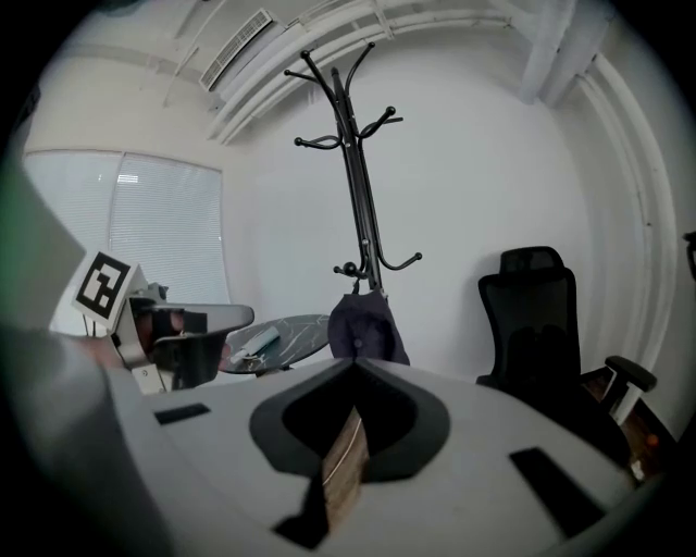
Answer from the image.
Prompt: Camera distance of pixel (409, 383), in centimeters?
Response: Roughly 6.5 cm.

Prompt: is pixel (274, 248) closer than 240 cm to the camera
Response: Yes.

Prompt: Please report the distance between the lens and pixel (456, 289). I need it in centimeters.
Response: Roughly 82.6 cm.

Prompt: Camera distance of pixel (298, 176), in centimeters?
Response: Roughly 122.9 cm.

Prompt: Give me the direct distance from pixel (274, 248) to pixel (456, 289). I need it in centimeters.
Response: Roughly 144.5 cm.

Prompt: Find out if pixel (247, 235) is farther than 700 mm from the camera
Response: Yes.

